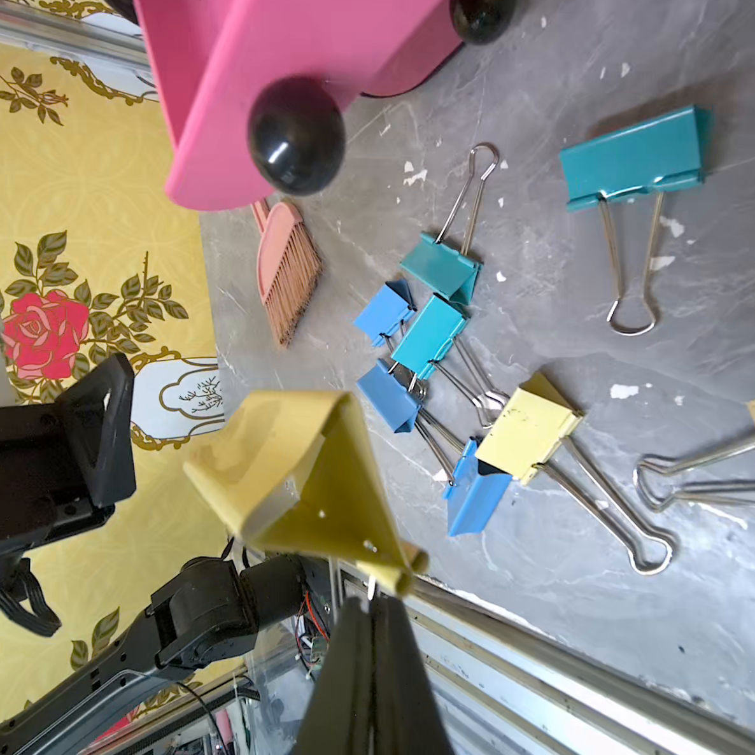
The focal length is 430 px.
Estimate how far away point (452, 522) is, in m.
0.27
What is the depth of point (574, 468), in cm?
22.3
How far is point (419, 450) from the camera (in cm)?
32.2
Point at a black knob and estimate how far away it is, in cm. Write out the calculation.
Pixel: (298, 135)
Edges: (248, 135), (345, 135)
Span in pixels = 345 - 248 = 97 px
Physical span ≈ 2.9 cm
Depth = focal length · physical span / span in pixels = 430 · 2.9 / 97 = 12.9 cm
